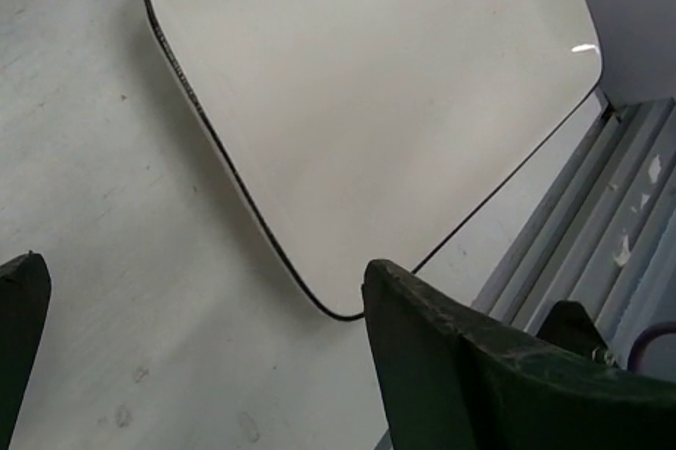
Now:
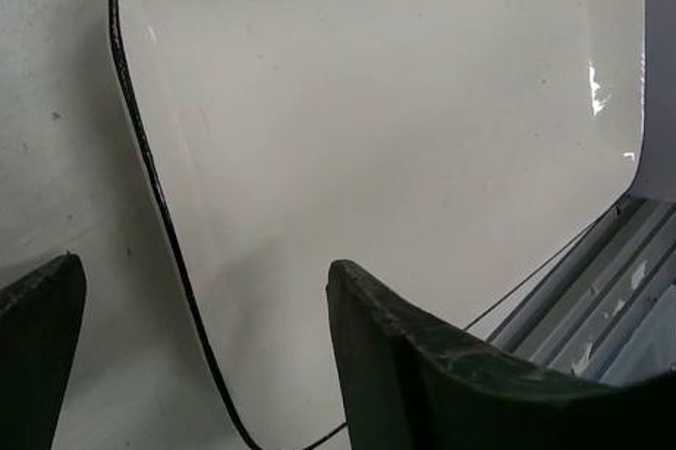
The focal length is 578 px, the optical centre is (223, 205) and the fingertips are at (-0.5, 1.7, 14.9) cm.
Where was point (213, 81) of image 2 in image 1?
[228, 53]
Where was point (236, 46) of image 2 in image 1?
[238, 25]
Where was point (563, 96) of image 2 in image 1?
[515, 21]
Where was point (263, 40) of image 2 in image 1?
[255, 17]
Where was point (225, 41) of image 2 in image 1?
[229, 23]
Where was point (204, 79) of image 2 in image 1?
[221, 52]
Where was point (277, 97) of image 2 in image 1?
[277, 57]
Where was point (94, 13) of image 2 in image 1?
[134, 23]
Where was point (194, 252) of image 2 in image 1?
[245, 175]
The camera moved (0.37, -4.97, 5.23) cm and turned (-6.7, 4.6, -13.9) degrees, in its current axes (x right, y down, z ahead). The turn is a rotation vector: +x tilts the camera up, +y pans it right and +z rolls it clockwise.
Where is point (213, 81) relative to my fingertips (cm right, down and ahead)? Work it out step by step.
Same point in image 1: (228, 53)
Lens distortion: small
Corrected for the turn = (228, 53) rotated by (6.7, -4.6, 13.9) degrees = (227, -21)
Parallax in y = -21 - 81 = -102 px
Pixels from centre = -21 - 205 = -226 px
Depth = (focal length * move down - pixels from centre * move ahead) / parallax = (578 * (-4.97) - (-226) * 5.23) / (-102) = (-2872.66 - (-1181.98)) / (-102) = -1690.68 / (-102) = 16.6 cm
Right of the camera = (x - centre x) * depth / focal length = (213 - 223) * 16.6 / 578 = -0.3 cm
Down from the camera = (y - centre y) * depth / focal length = (81 - 205) * 16.6 / 578 = -3.6 cm
Offset = (right, down, depth) - fingertips = (-0.3, -3.6, 16.6) - (-0.5, 1.7, 14.9) = (0.2, -5.3, 1.7) cm
Would closing now pinch that exact spot? no
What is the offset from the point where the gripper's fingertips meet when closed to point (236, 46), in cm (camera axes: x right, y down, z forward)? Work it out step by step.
Same point in image 1: (238, 25)
Lens distortion: small
Corrected for the turn = (238, 25) rotated by (6.7, -4.6, 13.9) degrees = (245, -48)
Parallax in y = -48 - 46 = -94 px
Pixels from centre = -48 - 205 = -253 px
Depth = (focal length * move down - pixels from centre * move ahead) / parallax = (578 * (-4.97) - (-253) * 5.23) / (-94) = (-2872.66 - (-1323.19)) / (-94) = -1549.47 / (-94) = 16.5 cm
Right of the camera = (x - centre x) * depth / focal length = (236 - 223) * 16.5 / 578 = 0.4 cm
Down from the camera = (y - centre y) * depth / focal length = (46 - 205) * 16.5 / 578 = -4.5 cm
Offset = (right, down, depth) - fingertips = (0.4, -4.5, 16.5) - (-0.5, 1.7, 14.9) = (0.9, -6.2, 1.6) cm
Would closing now pinch that exact spot? no
